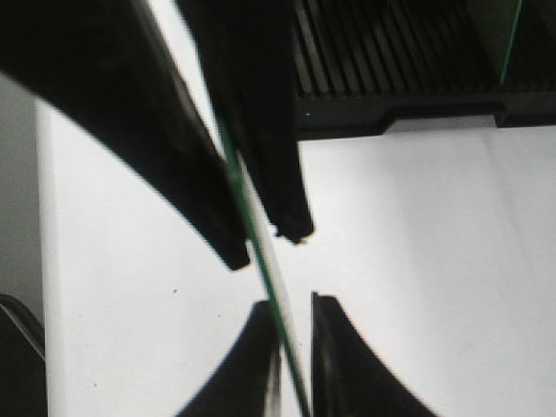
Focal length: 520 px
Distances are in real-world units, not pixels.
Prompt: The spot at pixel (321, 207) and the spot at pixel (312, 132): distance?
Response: Straight line: 5 centimetres.

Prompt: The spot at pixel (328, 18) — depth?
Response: Estimated at 31 centimetres.

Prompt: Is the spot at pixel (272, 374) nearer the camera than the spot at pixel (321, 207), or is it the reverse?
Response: The spot at pixel (272, 374) is in front.

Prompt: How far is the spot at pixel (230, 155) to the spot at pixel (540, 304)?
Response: Best guess: 27 centimetres.

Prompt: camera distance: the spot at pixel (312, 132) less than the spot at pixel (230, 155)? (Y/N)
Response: N

